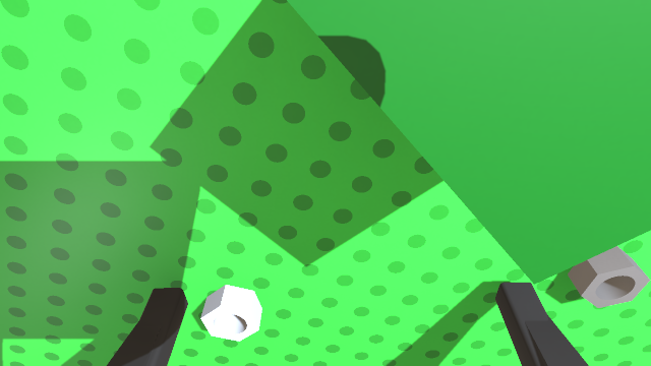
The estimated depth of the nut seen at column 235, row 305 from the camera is 12.3cm.
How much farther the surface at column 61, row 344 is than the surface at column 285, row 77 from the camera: 5.9cm.
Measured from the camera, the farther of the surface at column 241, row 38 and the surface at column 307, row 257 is the surface at column 307, row 257.
